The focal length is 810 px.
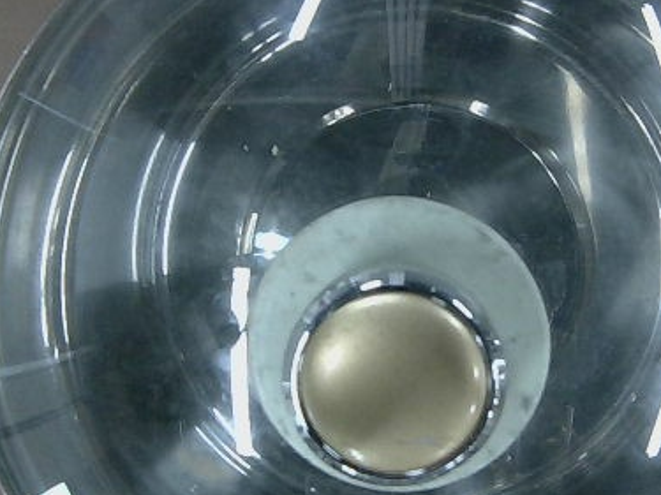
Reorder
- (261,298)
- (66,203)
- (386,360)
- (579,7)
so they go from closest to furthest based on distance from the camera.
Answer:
(386,360), (261,298), (579,7), (66,203)

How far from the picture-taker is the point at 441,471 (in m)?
0.17

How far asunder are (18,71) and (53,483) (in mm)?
115

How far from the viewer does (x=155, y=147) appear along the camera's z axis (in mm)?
244

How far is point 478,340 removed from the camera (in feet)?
0.53

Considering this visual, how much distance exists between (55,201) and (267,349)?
0.09 m

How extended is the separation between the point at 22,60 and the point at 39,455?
109mm

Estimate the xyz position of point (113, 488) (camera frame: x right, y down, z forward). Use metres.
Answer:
(-0.064, 0.071, 0.249)

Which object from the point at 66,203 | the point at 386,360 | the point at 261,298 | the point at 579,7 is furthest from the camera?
the point at 66,203

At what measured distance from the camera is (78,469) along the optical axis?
0.24 meters

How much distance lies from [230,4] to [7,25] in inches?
6.84

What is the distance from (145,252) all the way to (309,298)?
8.5 centimetres

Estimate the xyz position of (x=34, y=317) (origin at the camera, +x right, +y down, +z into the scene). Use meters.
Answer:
(-0.083, 0.020, 0.240)

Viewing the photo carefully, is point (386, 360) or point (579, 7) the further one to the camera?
point (579, 7)

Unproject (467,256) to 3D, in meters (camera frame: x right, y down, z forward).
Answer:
(0.031, 0.002, 0.180)

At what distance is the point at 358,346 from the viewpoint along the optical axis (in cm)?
16.1

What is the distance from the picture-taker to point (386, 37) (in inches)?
9.28

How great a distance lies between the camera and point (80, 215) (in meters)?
0.24

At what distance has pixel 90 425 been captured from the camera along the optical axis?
24.8 cm

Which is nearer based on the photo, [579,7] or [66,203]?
[579,7]

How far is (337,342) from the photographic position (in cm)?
16.2

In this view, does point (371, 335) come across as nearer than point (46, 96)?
Yes

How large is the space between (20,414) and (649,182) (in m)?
0.19
